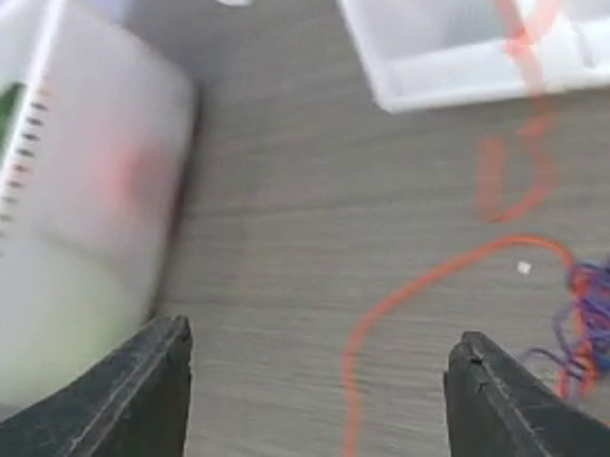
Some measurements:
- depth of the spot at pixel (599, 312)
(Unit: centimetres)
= 36.8
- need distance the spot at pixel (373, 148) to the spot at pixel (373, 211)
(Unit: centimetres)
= 4.4
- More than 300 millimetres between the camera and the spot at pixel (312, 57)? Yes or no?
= Yes
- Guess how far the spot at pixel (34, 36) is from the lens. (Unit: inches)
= 29.9
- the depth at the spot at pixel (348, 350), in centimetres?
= 48.0
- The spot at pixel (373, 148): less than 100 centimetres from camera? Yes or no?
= Yes
